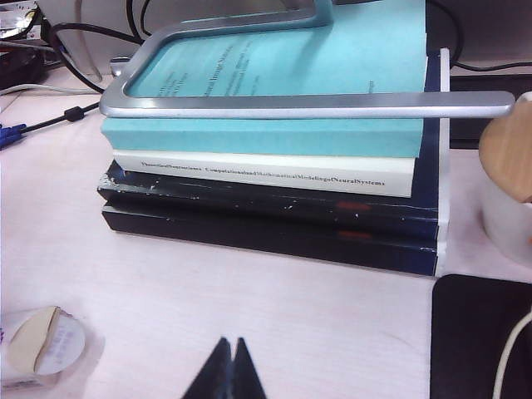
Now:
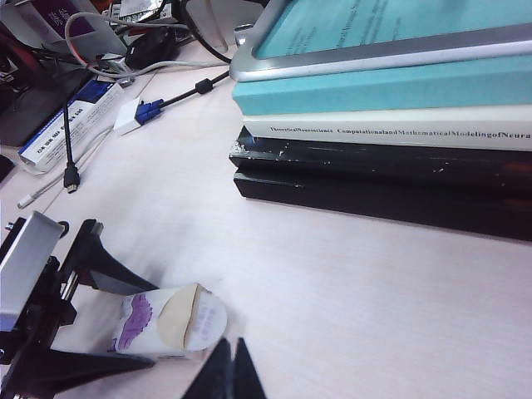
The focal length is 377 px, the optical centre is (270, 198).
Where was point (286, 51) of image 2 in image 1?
[157, 93]
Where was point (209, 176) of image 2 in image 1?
[75, 208]
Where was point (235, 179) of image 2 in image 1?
[104, 212]
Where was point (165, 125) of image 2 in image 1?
[27, 152]
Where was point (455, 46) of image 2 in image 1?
[298, 106]
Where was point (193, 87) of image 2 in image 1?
[61, 114]
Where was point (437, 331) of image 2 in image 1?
[287, 347]
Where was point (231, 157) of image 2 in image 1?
[99, 190]
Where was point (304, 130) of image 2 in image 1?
[174, 167]
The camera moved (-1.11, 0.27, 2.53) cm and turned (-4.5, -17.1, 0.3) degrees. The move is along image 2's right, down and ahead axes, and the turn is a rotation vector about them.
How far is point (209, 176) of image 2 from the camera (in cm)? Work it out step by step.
Same point in image 1: (75, 208)
Lens distortion: small
Without the rotation = (75, 208) rotated by (4.5, 17.1, -0.3) degrees = (202, 179)
Shift in x = 202 − 209 = -7 px, too small to triangulate
Estimated depth ≈ 42.0 cm
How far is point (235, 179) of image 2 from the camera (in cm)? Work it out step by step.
Same point in image 1: (104, 212)
Lens distortion: small
Without the rotation = (104, 212) rotated by (4.5, 17.1, -0.3) degrees = (226, 183)
Shift in x = 226 − 235 = -9 px, too small to triangulate
Estimated depth ≈ 35.4 cm
